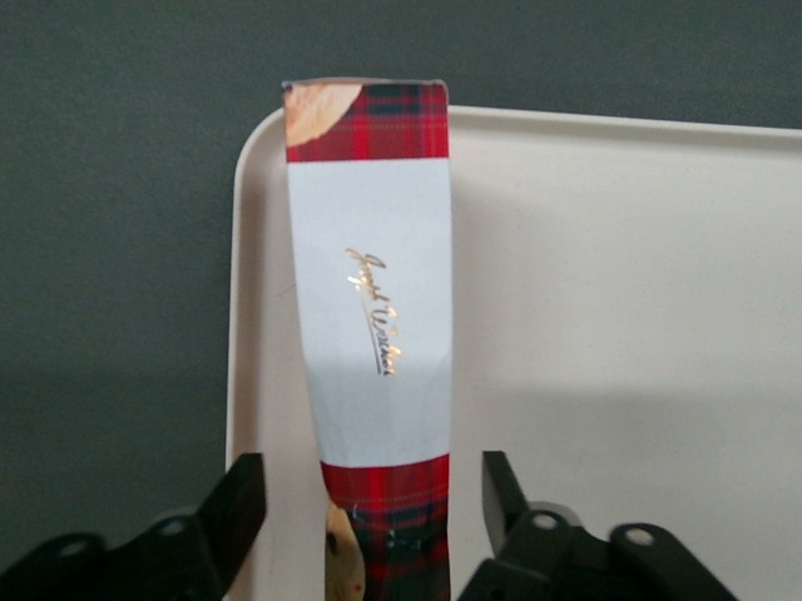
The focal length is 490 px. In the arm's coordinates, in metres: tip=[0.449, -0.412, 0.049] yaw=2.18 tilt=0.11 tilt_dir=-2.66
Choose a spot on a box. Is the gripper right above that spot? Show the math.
Box: pixel (371, 314)
Where the gripper would land: (368, 462)
Error right in the image ≈ 0.004 m
Error up in the image ≈ 0.053 m
Image right, in the arm's axes = (cos(yaw), sin(yaw)) = (cos(2.18), sin(2.18)) = (-0.572, 0.820)
Image up, in the arm's axes = (-sin(yaw), cos(yaw)) = (-0.820, -0.572)
Move = error right × image right + error up × image up = 0.004 × (-0.572, 0.820) + 0.053 × (-0.820, -0.572) = (-0.046, -0.027) m
Goal = tip + move = (0.449, -0.412) + (-0.046, -0.027) = (0.403, -0.439) m
Length of the move = √((-0.046)² + (-0.027)²) = 0.053 m
Lined up (within 0.02 m)? 0.053 ≥ 0.02, so no
